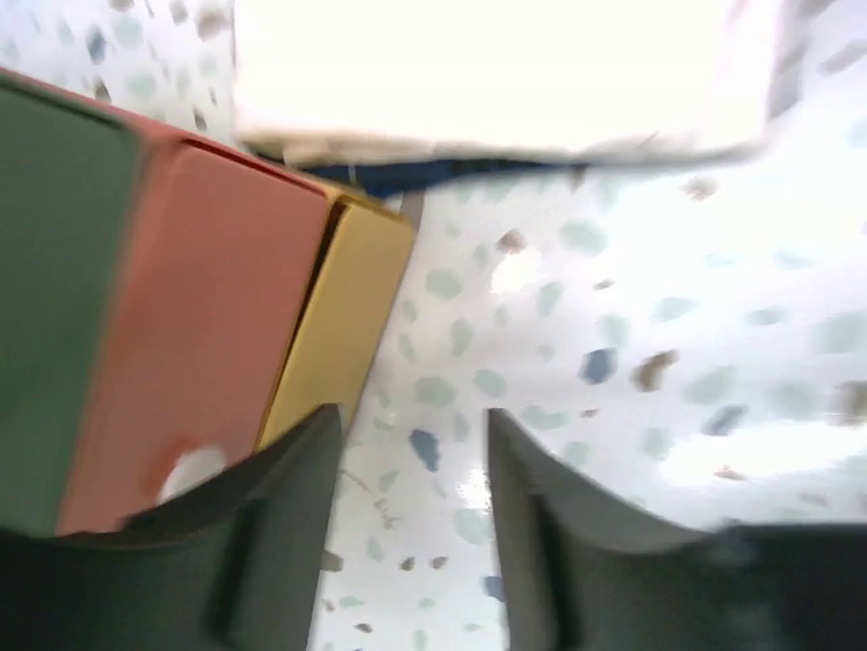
The lateral offset of the cloth at column 374, row 80 from the gripper fingertips is 1.8 cm left.
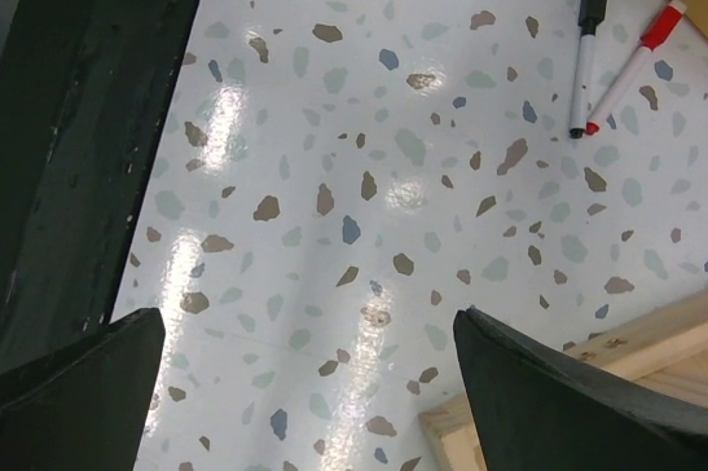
The lateral offset of the marker at column 672, row 13 from the gripper fingertips is 25.0 cm right.
